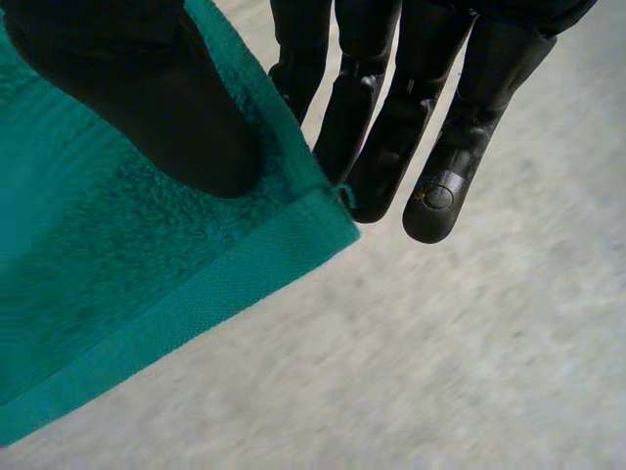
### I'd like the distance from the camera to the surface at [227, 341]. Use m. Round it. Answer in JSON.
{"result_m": 0.53}

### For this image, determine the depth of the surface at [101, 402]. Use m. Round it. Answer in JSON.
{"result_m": 0.48}

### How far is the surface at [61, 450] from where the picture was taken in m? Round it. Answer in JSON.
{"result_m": 0.47}

